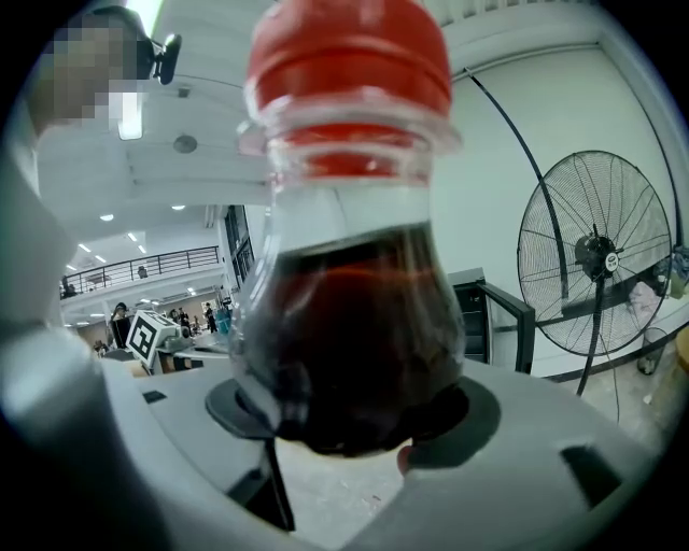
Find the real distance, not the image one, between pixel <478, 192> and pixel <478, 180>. About 9.2 centimetres
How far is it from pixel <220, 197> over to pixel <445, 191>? About 269.9 centimetres
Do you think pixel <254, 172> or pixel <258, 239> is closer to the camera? Pixel <254, 172>
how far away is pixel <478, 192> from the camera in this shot About 92.7 centimetres
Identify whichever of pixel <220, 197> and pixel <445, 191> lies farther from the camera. Pixel <220, 197>
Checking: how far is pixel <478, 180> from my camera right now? About 90.5 centimetres
